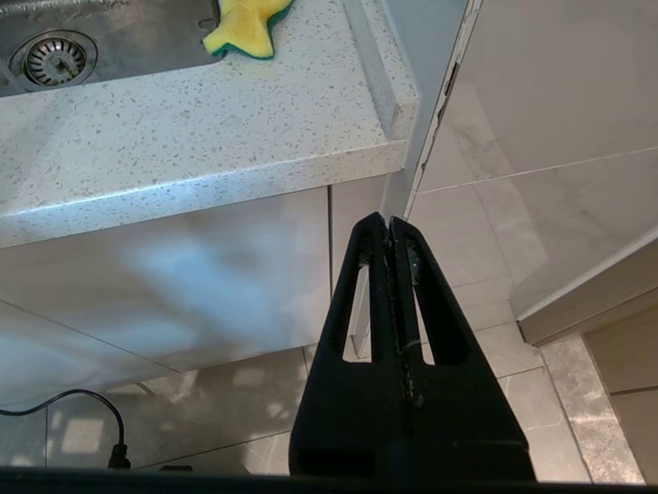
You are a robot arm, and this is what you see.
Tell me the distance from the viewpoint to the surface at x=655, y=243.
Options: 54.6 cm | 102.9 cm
54.6 cm

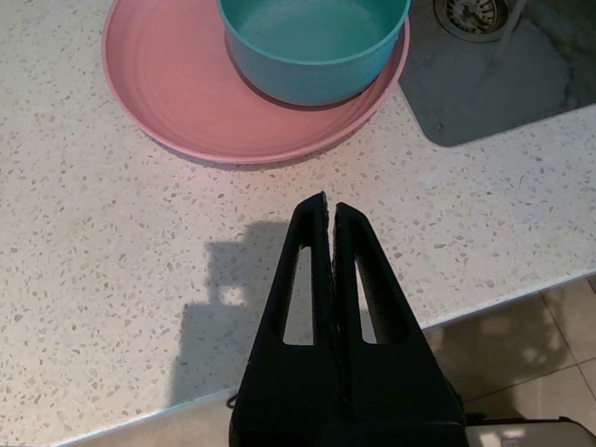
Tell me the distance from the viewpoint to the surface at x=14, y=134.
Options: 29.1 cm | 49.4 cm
29.1 cm

